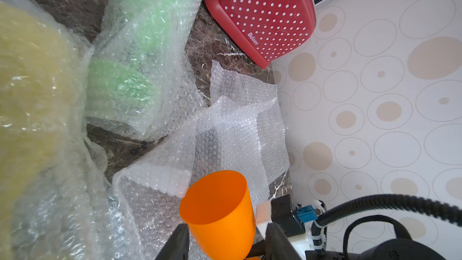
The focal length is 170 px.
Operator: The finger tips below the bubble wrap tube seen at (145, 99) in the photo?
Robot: Yes
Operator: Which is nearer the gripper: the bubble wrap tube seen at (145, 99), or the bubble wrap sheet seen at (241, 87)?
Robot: The bubble wrap tube
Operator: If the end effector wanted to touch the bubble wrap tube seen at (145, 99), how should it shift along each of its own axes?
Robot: Left 7.9 cm, up 4.3 cm and forward 10.1 cm
